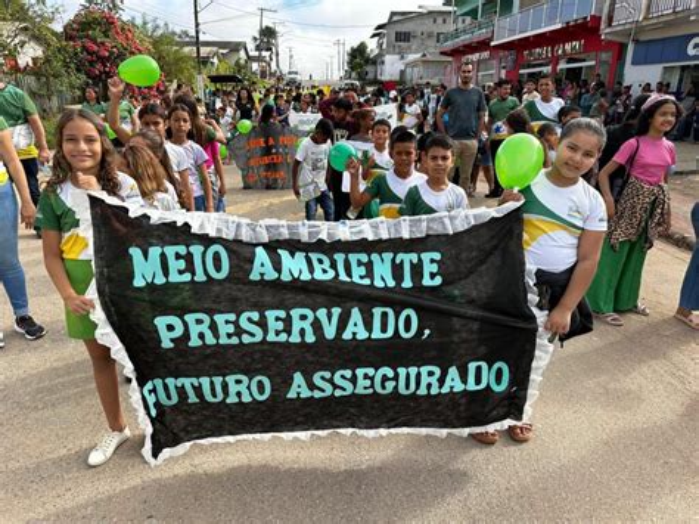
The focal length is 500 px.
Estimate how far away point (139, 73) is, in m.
3.479
